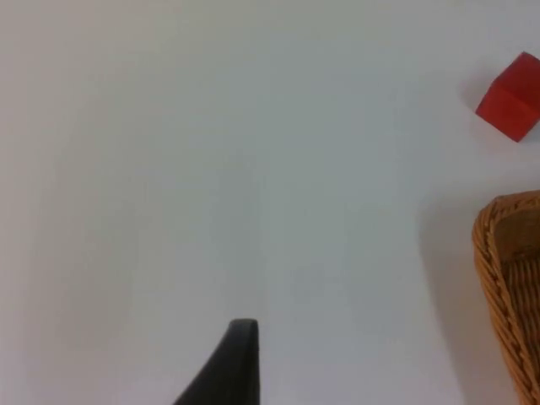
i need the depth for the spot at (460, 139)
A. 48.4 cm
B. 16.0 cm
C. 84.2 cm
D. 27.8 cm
A. 48.4 cm
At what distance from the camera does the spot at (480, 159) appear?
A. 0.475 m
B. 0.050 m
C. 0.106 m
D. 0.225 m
A. 0.475 m
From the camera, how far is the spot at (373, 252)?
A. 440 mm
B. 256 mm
A. 440 mm
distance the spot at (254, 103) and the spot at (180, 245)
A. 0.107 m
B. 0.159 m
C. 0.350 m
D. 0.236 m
B. 0.159 m
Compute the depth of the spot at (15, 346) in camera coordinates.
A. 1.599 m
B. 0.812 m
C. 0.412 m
C. 0.412 m
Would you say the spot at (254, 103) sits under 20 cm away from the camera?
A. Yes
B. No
B. No
